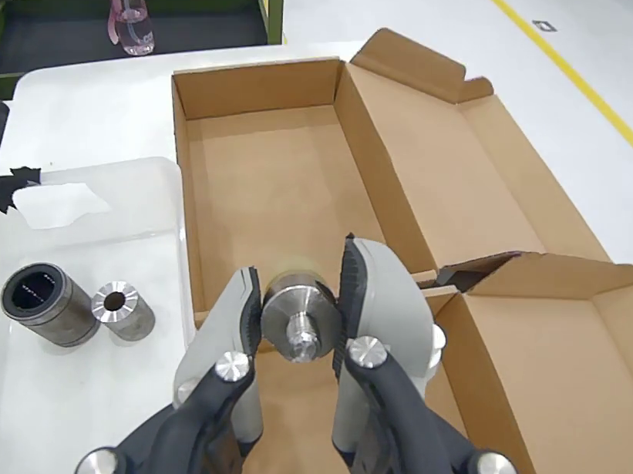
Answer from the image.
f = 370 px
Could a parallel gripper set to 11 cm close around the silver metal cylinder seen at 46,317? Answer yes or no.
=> Yes.
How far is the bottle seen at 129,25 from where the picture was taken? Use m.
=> Around 0.809 m.
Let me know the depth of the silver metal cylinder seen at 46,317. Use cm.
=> Around 28.5 cm.
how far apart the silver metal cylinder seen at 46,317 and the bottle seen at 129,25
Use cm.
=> Around 81.8 cm.
